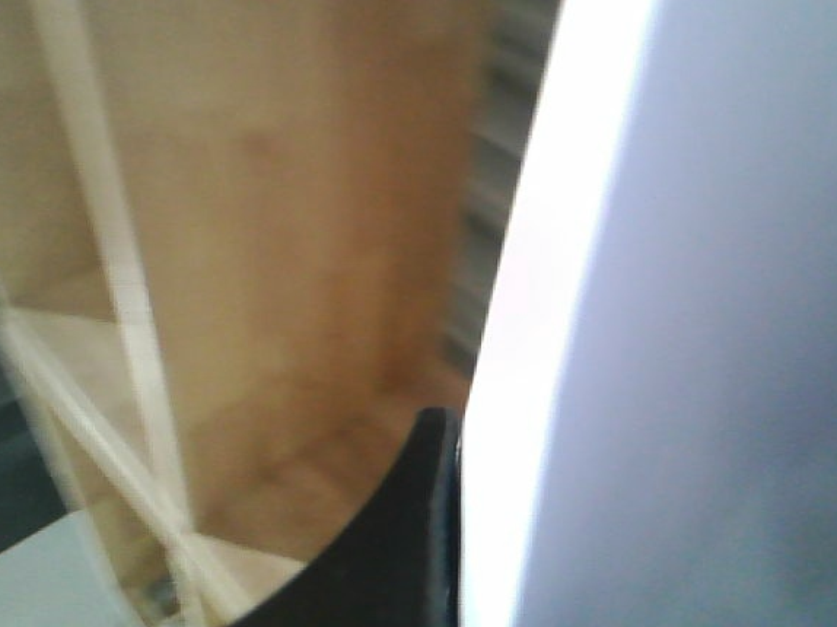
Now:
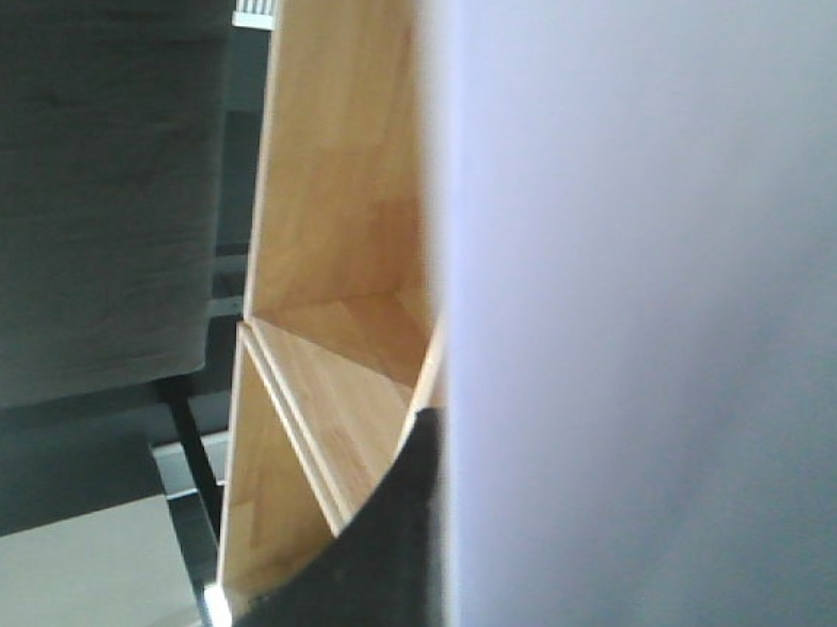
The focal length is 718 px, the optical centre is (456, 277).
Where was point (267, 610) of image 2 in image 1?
on the gripper
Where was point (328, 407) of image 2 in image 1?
[108, 363]
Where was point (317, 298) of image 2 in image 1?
[75, 248]
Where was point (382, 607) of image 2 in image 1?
on the gripper
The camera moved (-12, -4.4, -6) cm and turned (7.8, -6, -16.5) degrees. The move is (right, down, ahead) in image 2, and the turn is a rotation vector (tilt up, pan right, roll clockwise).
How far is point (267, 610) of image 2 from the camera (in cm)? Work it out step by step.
Same point in image 1: it moves with the camera, so can't triangulate
Depth ~ 6.5 cm
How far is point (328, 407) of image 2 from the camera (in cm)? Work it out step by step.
Same point in image 1: (108, 363)
Lens distortion: small
Corrected for the turn = (108, 363) rotated by (-7.8, 6, 16.5) degrees = (168, 367)
Disparity in x = 168 - 328 = -160 px
Pixels from centre = 168 - 456 = -288 px
Depth = (focal length * move right - pixels from centre * move ahead) / disparity = (718 * (-12) - (-288) * (-6)) / (-160) = (-8616 - 1728) / (-160) = -10344 / (-160) = 64.7 cm
